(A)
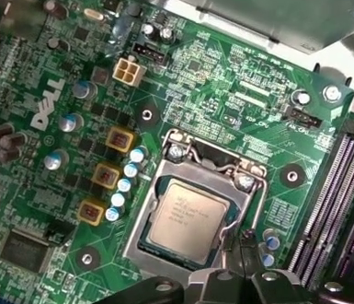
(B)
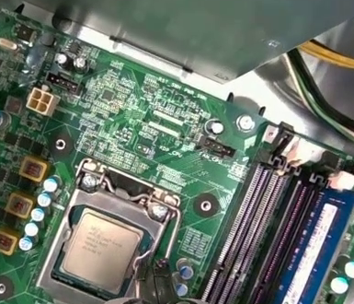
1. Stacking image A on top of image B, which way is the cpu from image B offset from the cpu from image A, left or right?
left
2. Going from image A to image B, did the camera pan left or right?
right
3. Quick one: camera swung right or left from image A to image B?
right
